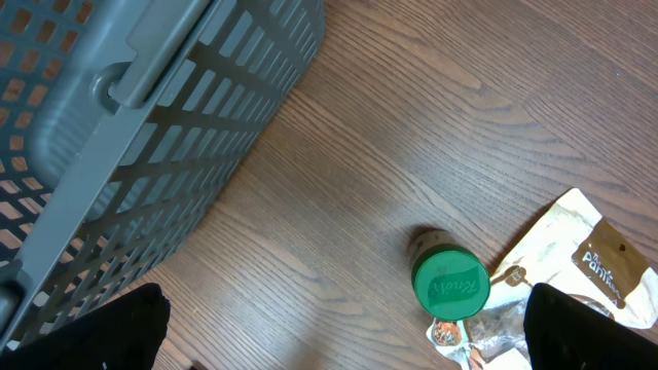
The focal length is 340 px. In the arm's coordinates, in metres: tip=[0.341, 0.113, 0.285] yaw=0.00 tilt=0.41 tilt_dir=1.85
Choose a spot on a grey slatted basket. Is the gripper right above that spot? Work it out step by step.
Grey slatted basket: at (124, 147)
Where the gripper would land: (359, 199)
Gap right in the image: about -0.093 m
Gap up in the image: about 0.046 m
Image right, in the arm's axes = (cos(yaw), sin(yaw)) = (cos(0.00), sin(0.00)) = (1.000, 0.000)
Image up, in the arm's axes = (-sin(yaw), cos(yaw)) = (0.000, 1.000)
Move = gap right * image right + gap up * image up = -0.093 * (1.000, 0.000) + 0.046 * (0.000, 1.000) = (-0.093, 0.046) m
Goal = tip + move = (0.341, 0.113) + (-0.093, 0.046) = (0.248, 0.159) m
Distance to move = sqrt((-0.093)^2 + 0.046^2) = 0.104 m
Lined up (within 0.02 m)? 0.104 >= 0.02, so no
